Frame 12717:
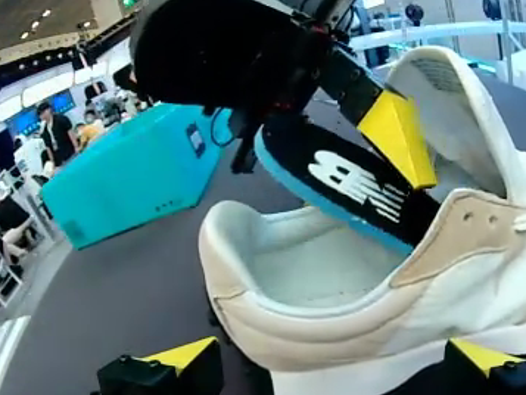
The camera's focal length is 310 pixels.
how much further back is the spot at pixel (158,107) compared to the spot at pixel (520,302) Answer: 65.5 centimeters
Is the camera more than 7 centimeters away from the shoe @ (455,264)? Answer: yes
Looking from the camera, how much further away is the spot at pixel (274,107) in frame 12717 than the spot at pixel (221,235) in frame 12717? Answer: 3.4 centimeters
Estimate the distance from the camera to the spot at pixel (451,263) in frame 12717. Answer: 10.0 centimeters
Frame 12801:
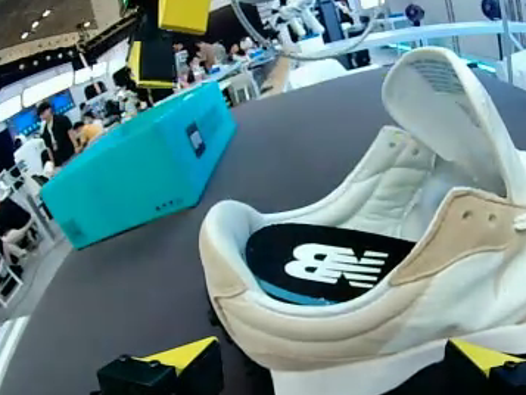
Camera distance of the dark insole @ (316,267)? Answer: 14.2 centimeters
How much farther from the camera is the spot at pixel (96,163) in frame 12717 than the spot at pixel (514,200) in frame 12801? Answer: 34.2 centimeters
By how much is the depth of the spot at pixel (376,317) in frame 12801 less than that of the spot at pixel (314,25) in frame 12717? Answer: 3.8 centimeters
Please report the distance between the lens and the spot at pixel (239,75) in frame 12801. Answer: 255.0 centimeters
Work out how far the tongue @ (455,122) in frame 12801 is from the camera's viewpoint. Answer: 12.3 centimeters
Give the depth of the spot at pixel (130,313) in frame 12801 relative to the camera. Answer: 30.7 centimeters
